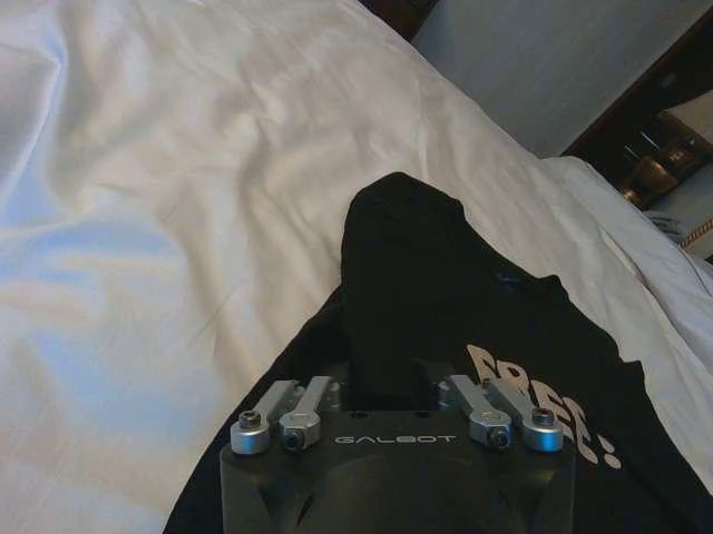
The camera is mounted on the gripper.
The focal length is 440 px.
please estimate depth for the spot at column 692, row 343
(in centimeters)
86.9 centimeters.
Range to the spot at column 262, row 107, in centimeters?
41.1 centimeters.
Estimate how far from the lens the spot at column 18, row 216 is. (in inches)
8.4 inches.
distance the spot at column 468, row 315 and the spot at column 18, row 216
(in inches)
12.7 inches.
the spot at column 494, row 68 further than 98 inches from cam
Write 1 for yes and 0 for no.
1
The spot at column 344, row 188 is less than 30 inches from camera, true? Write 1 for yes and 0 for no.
1
